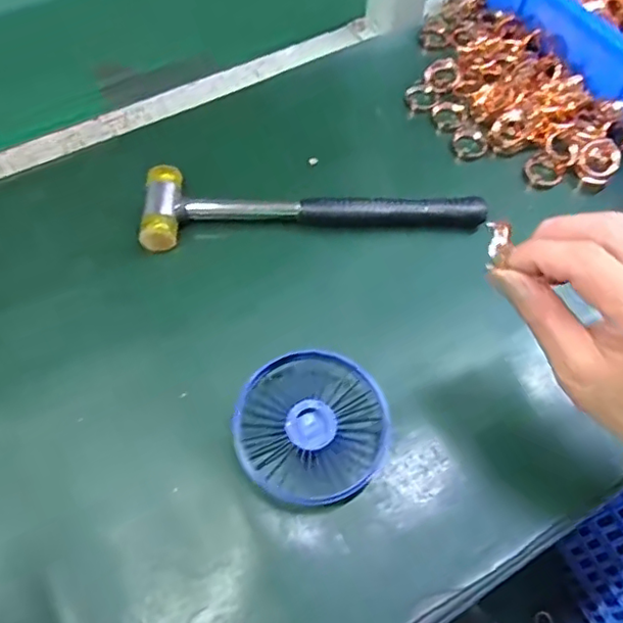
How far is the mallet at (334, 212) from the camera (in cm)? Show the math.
Edge pixels: (146, 188), (483, 223)
Physical size ≈ 24.4 cm
Size in pixels = sqrt((483 - 146)^2 + (223 - 188)^2) = 339 px
Focal length ≈ 610 px
Depth = focal length * physical size / size in pixels = 610 * 24.4 / 339 = 43.9 cm
